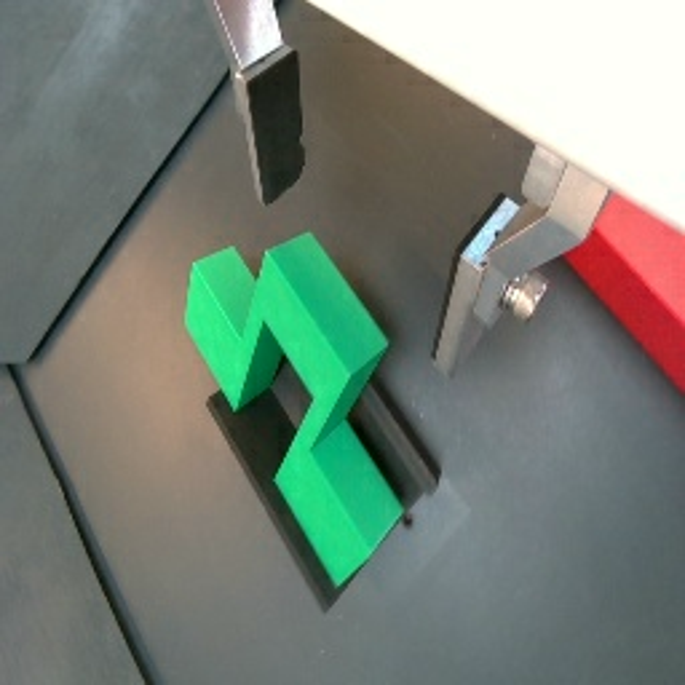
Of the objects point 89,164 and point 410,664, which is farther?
point 89,164

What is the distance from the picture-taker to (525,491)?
244mm

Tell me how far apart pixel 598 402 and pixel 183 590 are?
0.949 ft

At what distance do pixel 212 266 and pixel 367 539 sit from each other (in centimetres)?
14.9

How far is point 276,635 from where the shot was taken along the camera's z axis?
279mm

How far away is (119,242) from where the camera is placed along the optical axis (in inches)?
13.39

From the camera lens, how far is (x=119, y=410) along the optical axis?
327mm

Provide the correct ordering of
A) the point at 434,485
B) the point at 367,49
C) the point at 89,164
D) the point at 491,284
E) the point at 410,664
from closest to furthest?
the point at 491,284
the point at 434,485
the point at 410,664
the point at 367,49
the point at 89,164

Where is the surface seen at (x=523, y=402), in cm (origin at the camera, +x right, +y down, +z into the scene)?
(11.2, 2.7, 24.8)

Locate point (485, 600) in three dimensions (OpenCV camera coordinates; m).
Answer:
(0.089, 0.115, 0.246)

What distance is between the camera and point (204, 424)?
30.5cm

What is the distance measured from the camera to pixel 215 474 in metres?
0.300

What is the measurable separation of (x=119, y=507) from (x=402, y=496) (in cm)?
21.9

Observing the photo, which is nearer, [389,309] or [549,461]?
[549,461]

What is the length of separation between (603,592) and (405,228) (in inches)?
7.72

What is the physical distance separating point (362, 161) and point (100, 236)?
21.4 cm

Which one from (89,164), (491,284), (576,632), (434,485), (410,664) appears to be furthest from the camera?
(89,164)

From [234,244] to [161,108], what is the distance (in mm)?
96

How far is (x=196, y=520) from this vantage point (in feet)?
0.989

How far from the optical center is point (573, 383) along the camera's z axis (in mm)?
241

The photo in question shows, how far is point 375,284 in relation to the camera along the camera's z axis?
27.8 cm

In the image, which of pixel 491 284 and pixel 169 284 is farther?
pixel 169 284

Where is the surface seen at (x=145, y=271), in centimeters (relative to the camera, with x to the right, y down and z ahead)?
(-15.0, -4.2, 33.0)
